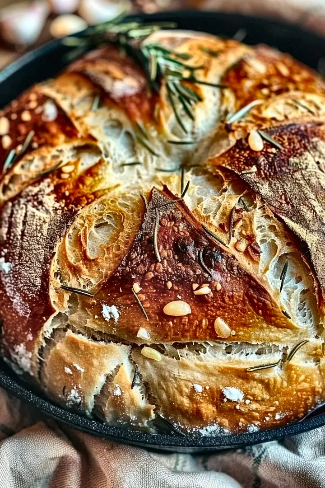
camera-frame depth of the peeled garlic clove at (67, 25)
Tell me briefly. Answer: 593mm from the camera.
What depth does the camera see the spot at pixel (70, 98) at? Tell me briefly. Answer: That's 469mm.
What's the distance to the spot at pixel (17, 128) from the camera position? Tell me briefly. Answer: Estimated at 466mm.
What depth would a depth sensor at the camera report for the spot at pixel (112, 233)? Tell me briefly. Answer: Close to 428mm.
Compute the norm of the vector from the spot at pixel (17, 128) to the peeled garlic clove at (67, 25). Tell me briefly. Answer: Roughly 159mm in a straight line.
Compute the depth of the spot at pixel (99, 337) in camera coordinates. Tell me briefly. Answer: Its depth is about 423mm.
